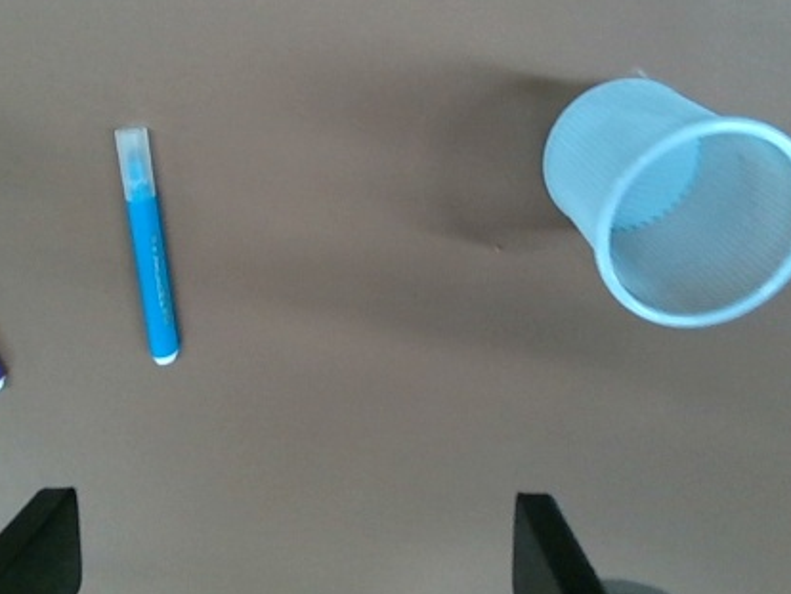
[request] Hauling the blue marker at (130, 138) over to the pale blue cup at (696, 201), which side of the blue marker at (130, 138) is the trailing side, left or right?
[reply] left
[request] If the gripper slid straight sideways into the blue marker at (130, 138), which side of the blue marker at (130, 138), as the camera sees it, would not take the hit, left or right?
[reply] left
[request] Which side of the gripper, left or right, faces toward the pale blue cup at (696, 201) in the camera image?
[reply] right
